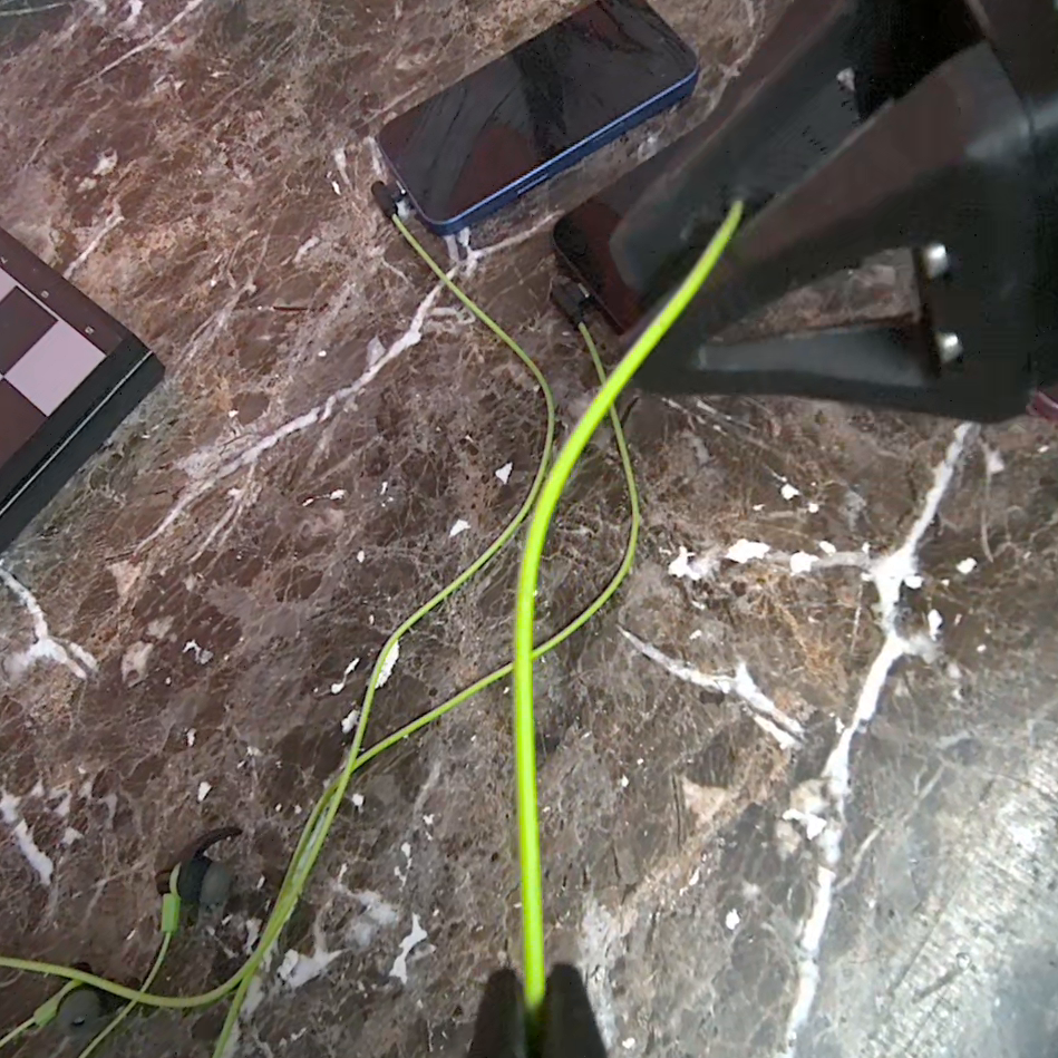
In the real world, the longest dimension of the blue-edged phone is about 149 mm.
The blue-edged phone sits 357 mm from the camera.
